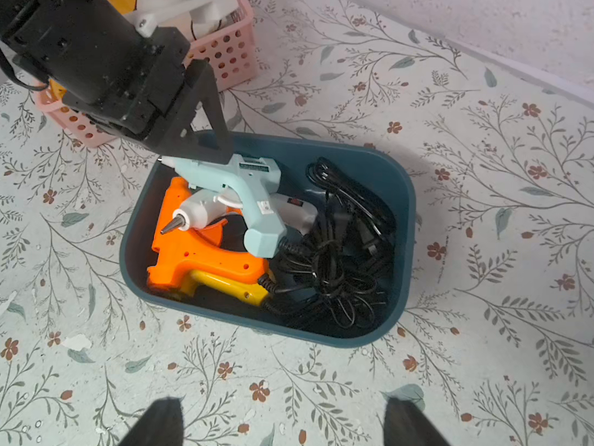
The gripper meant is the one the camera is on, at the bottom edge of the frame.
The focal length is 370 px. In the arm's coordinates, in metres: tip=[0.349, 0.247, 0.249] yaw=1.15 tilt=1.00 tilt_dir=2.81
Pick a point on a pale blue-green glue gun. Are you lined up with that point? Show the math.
Pale blue-green glue gun: pixel (251, 176)
Going straight down, the gripper lands at: (324, 437)
Error right in the image ≈ -0.052 m
Error up in the image ≈ 0.186 m
Image right, in the arm's axes = (cos(yaw), sin(yaw)) = (cos(1.15), sin(1.15)) = (0.408, 0.913)
Image up, in the arm's axes = (-sin(yaw), cos(yaw)) = (-0.913, 0.408)
Move = error right × image right + error up × image up = -0.052 × (0.408, 0.913) + 0.186 × (-0.913, 0.408) = (-0.191, 0.028) m
New position = tip + move = (0.349, 0.247) + (-0.191, 0.028) = (0.158, 0.275) m
Length of the move = √((-0.191)² + 0.028²) = 0.193 m
Lined up (within 0.02 m)? 0.193 ≥ 0.02, so no
